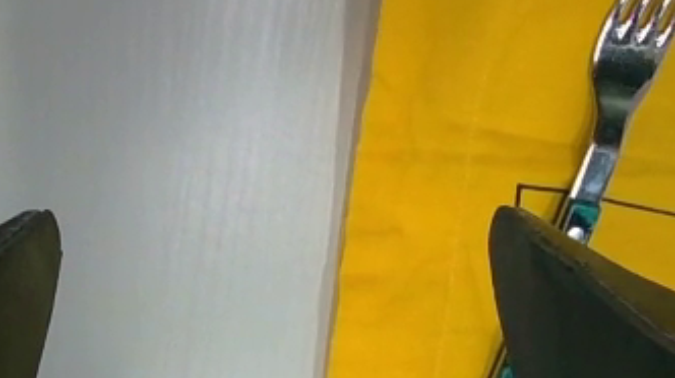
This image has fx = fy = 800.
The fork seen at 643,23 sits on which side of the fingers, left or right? Right
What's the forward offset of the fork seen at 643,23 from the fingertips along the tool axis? 110 millimetres
